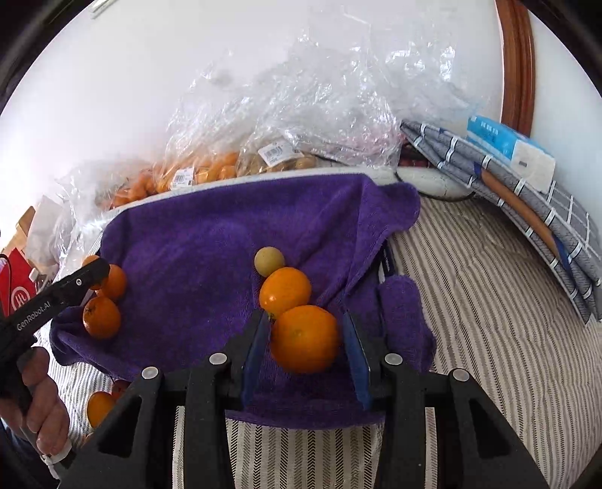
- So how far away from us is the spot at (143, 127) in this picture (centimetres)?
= 32.3
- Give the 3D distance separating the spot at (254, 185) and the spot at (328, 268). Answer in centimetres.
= 12.5
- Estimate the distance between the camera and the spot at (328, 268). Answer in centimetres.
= 17.8
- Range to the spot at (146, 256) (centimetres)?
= 22.9
